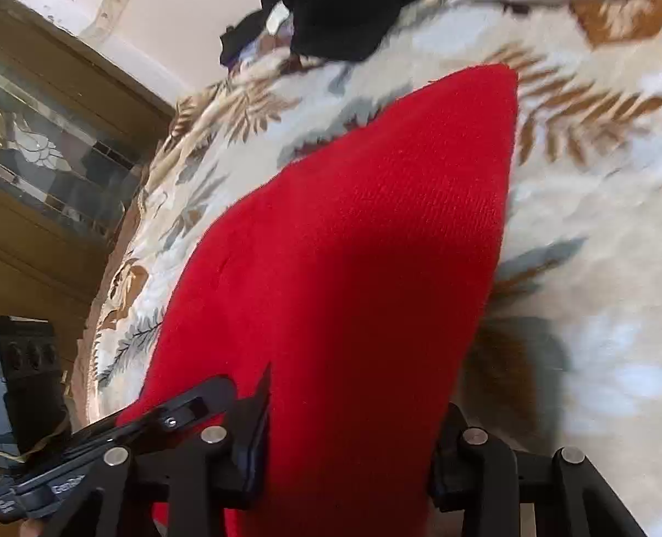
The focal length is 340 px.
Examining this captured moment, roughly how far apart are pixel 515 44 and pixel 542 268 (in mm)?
215

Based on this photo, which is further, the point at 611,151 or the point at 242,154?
the point at 242,154

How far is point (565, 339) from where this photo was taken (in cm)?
12.2

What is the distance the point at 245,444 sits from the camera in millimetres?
75

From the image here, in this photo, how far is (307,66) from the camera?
1.397 feet

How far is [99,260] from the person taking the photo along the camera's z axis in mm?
963

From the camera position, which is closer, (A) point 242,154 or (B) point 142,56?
(A) point 242,154

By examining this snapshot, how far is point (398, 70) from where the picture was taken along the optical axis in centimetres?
29.7

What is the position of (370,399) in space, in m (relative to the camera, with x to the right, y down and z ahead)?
(0.009, 0.029, 0.071)

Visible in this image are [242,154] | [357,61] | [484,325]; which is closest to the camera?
[484,325]

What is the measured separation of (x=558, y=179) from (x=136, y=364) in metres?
0.438

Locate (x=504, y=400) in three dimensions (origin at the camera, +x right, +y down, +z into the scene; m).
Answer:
(0.077, 0.059, 0.128)

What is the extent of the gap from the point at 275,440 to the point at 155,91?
1360mm

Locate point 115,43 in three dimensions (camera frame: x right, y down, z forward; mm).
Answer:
(-801, -843, 849)

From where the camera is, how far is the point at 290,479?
0.228 ft

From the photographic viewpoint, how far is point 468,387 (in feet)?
0.466

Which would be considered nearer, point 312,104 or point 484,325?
point 484,325

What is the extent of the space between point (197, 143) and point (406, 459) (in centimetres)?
66.0

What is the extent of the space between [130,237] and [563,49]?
76.9 cm

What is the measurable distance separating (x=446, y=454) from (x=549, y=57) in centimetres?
28.3

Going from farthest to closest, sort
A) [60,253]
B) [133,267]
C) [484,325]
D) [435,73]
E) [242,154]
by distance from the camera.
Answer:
[60,253], [133,267], [242,154], [435,73], [484,325]

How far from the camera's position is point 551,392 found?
11.6 centimetres

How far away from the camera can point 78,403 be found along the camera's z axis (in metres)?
0.489
